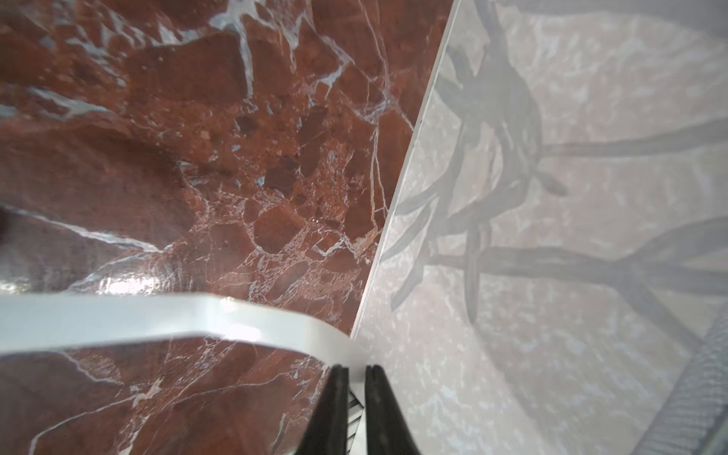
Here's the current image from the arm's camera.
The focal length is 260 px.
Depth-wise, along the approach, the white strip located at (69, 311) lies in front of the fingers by 3.1 centimeters.
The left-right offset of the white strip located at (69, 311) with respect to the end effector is 14.0 centimeters to the left.
